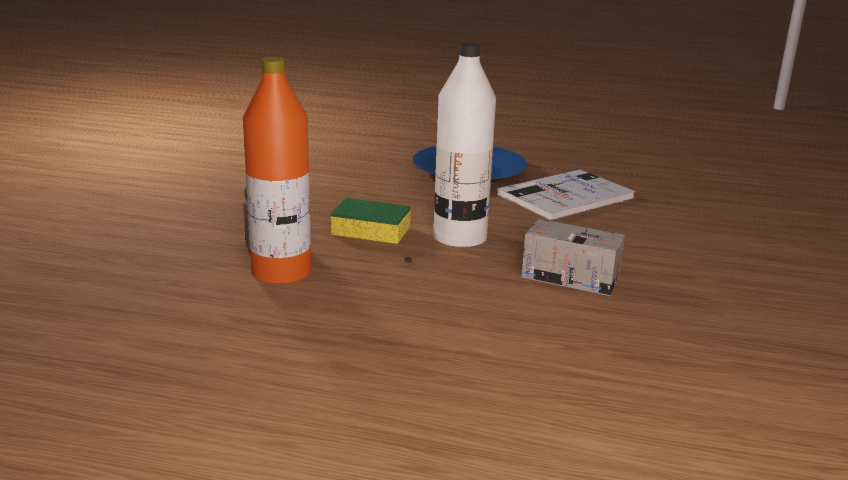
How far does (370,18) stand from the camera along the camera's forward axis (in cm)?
334.0

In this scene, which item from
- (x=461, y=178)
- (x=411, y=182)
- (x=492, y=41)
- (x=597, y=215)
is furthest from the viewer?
(x=492, y=41)

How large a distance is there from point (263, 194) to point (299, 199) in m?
0.050

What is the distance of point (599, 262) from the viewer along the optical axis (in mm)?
1212

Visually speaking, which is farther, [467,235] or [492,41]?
[492,41]

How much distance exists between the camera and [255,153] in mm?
1159

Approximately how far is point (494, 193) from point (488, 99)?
334mm

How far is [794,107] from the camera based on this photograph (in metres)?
2.260

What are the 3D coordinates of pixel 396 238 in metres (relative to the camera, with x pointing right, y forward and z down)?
(-0.044, 1.364, -0.002)

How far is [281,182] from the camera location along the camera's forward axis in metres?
1.171

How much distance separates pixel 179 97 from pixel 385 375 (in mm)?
1376

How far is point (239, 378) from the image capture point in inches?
39.46

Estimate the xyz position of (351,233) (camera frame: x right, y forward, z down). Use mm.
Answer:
(-116, 1382, -10)

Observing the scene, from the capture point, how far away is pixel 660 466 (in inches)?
34.56

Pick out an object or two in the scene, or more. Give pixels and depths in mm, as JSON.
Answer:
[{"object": "sponge", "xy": [370, 220], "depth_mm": 1364}, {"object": "book", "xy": [565, 194], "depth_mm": 1564}]

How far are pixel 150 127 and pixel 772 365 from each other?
4.601ft

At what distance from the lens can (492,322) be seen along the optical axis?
1.144 metres

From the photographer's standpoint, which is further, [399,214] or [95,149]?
[95,149]
